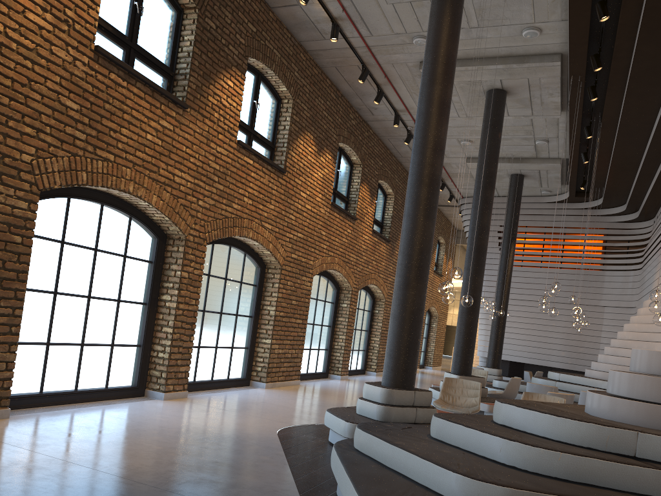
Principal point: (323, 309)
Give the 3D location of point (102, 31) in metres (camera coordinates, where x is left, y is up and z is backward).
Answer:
(2.47, 3.11, -6.37)

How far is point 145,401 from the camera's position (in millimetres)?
7406

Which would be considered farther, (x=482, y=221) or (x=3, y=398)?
(x=482, y=221)

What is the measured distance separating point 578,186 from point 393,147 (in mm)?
5509

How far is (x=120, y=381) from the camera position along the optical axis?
740cm

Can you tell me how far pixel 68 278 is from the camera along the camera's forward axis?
254 inches

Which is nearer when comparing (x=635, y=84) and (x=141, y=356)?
(x=141, y=356)

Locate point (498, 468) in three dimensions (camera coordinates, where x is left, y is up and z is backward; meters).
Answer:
(-1.11, -1.01, -3.60)

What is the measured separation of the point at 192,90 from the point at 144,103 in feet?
3.24

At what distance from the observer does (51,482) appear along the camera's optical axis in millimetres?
3872

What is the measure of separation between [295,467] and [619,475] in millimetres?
2705

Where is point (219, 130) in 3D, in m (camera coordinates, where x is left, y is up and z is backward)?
(1.49, 2.55, -8.14)

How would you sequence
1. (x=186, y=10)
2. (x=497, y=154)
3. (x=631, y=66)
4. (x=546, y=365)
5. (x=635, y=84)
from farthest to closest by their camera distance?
(x=546, y=365) > (x=497, y=154) > (x=635, y=84) > (x=631, y=66) > (x=186, y=10)

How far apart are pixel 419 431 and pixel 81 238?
4452 mm

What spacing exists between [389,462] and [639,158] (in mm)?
11450

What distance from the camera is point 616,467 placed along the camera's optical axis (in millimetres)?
3395

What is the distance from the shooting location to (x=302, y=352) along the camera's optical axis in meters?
11.6

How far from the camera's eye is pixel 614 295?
647 inches

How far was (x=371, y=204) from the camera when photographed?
14.5m

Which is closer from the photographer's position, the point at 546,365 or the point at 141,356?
the point at 141,356

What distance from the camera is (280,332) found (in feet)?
34.7

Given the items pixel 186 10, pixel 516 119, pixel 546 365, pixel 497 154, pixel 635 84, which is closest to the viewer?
pixel 186 10

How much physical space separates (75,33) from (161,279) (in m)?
3.17
